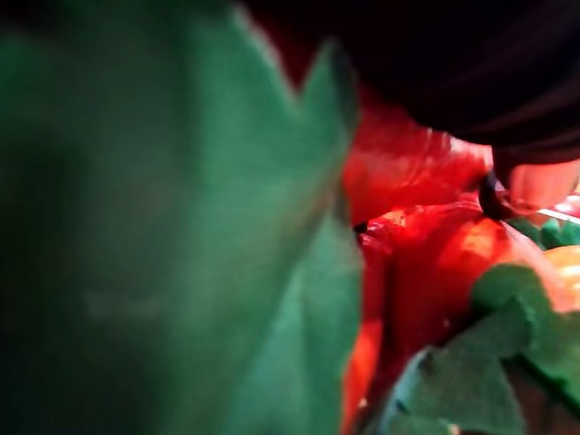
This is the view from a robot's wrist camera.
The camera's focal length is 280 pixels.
(1) ok so the spot at [113, 110] and the spot at [549, 315], which one is further away from the camera in this shot
Solution: spot at [549, 315]
(2) ok so the spot at [551, 318] and the spot at [254, 209], which one is further away from the camera in this shot
Solution: spot at [551, 318]
(3) Depth estimate for the spot at [234, 144], please. (in cm)
Solution: 6.4
(4) Report the depth value at the spot at [128, 177]. (in cm)
Solution: 5.4
(5) Tell me the distance from the camera to the spot at [287, 154]. (in cm)
Solution: 7.2
